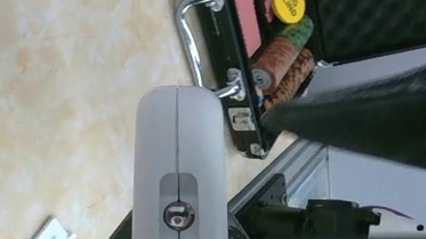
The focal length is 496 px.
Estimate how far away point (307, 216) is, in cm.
53.9
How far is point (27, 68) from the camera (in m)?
0.311
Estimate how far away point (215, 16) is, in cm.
46.0
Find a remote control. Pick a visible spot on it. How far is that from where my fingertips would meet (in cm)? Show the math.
Where the fingertips would meet: pixel (181, 222), depth ~ 14.9 cm
Remote control: pixel (179, 170), depth ~ 8.6 cm
Ahead = object depth - fingertip depth = 8.6 - 14.9 = -6.3 cm
Right of the fingertips ~ 0.0 cm
Down from the fingertips ~ -1.7 cm
Straight-line distance = sqrt(ahead**2 + right**2 + down**2) = sqrt((-6.3)**2 + 0.0**2 + (-1.7)**2) = 6.5 cm
